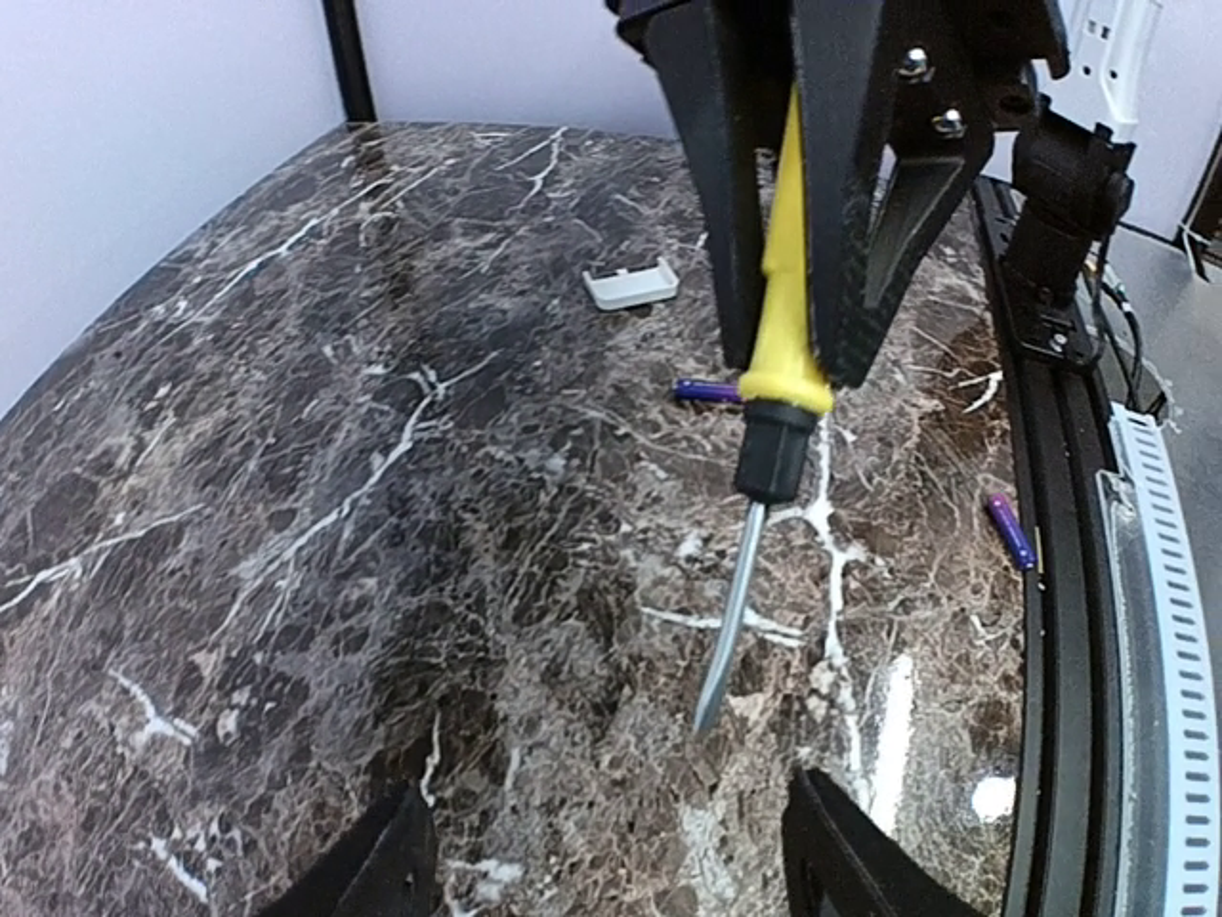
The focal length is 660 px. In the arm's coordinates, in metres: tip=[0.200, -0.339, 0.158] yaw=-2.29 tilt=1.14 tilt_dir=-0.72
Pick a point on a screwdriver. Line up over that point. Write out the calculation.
Screwdriver: pixel (787, 392)
Where the gripper would land: (613, 880)
Offset right in the picture ≈ 0.033 m
Offset up in the picture ≈ 0.065 m
Picture right, in the arm's axes = (cos(yaw), sin(yaw)) = (cos(-2.29), sin(-2.29)) = (-0.659, -0.752)
Picture up, in the arm's axes = (-sin(yaw), cos(yaw)) = (0.752, -0.659)
Move = offset right × picture right + offset up × picture up = 0.033 × (-0.659, -0.752) + 0.065 × (0.752, -0.659) = (0.027, -0.068) m
Target = tip + move = (0.200, -0.339) + (0.027, -0.068) = (0.227, -0.407) m
Distance to move = √(0.027² + (-0.068)²) = 0.073 m
Already lined up (within 0.02 m)? 0.073 ≥ 0.02, so no
